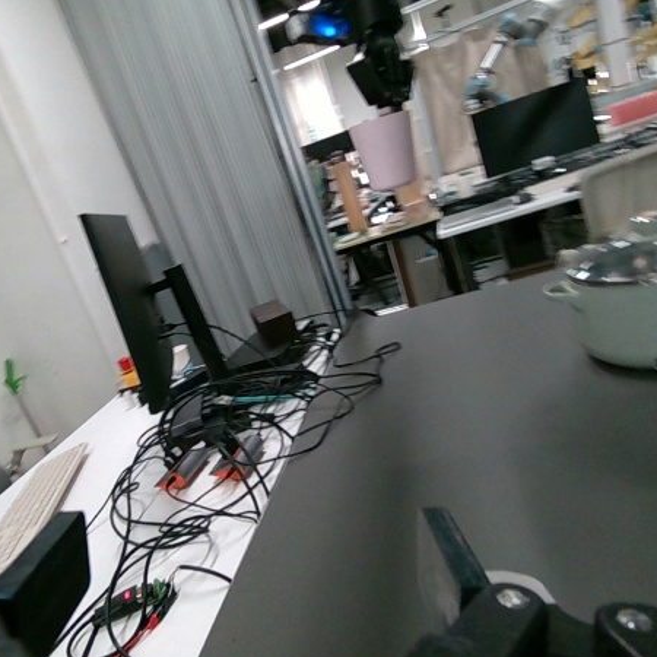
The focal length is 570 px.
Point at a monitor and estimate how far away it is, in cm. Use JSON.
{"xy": [551, 121], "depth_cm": 269.8}
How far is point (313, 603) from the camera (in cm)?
57.6
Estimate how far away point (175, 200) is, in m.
2.738
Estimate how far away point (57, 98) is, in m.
2.400
